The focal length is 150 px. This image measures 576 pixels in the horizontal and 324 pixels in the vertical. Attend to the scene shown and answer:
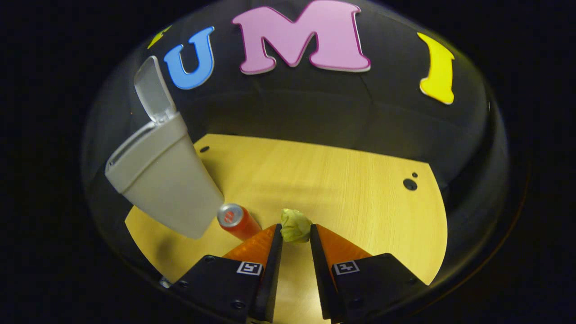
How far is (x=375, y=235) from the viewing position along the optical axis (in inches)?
9.83

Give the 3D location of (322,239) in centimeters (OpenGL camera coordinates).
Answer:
(3.0, -7.3, -10.8)

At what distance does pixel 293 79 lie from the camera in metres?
0.350

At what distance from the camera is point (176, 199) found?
0.711 ft

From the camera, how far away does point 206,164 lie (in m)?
0.485

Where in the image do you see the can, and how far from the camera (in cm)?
(237, 221), 19.8 cm

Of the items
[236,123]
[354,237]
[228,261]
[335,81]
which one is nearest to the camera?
[228,261]

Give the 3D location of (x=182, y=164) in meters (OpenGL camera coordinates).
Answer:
(-0.205, 0.004, -0.224)

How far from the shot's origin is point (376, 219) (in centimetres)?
28.1

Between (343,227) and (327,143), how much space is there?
0.362 metres

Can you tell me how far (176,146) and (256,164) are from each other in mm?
287

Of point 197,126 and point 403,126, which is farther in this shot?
point 197,126

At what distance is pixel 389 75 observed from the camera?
0.247 m

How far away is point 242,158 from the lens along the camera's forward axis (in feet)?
1.639

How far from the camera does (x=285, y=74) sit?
33.9 centimetres

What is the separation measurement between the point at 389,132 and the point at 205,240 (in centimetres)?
67.1

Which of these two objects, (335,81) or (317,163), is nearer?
(335,81)

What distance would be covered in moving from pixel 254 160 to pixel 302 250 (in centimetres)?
35.1

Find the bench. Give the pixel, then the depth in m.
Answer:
(351, 189), 0.363 m
